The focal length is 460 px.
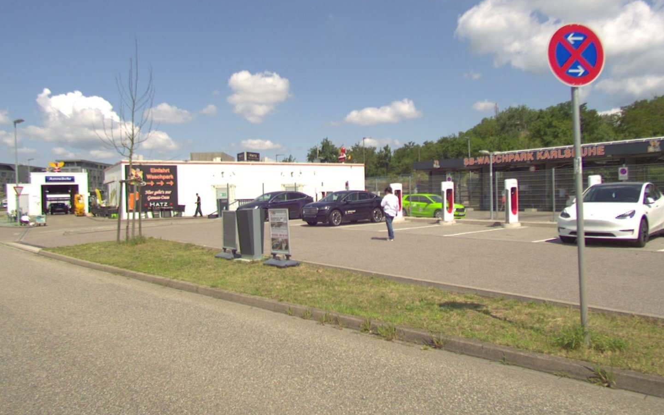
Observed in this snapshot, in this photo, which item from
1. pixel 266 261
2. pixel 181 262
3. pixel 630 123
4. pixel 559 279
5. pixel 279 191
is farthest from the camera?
pixel 630 123

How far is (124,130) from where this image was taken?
45.3 feet

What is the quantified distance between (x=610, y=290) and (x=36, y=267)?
12.7 metres

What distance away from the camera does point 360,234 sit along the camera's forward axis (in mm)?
17619

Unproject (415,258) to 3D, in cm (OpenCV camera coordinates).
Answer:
(195, 116, 1104)

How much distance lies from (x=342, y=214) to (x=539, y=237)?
8739mm

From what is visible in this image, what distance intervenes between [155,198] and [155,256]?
2553 centimetres

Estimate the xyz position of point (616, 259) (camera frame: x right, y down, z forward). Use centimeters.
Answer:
(613, 108, 1029)

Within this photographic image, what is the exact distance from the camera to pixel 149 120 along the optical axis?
1319 centimetres

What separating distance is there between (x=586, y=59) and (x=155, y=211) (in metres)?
35.6

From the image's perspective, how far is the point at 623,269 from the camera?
927cm

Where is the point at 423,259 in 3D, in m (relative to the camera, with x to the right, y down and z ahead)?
(2.11, 1.18, 10.87)

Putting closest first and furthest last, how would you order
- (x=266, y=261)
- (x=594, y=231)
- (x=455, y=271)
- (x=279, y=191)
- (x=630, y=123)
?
(x=455, y=271)
(x=266, y=261)
(x=594, y=231)
(x=279, y=191)
(x=630, y=123)

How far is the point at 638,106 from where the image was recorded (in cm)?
7718

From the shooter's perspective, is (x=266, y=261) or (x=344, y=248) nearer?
(x=266, y=261)

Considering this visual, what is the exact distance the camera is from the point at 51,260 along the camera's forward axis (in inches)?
520

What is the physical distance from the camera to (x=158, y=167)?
118ft

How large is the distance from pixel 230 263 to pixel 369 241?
5942 mm

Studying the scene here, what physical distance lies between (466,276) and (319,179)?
36.0 meters

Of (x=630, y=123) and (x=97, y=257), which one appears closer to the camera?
(x=97, y=257)

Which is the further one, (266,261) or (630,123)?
(630,123)

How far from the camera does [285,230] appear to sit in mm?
9287

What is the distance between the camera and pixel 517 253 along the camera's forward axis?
1161 cm
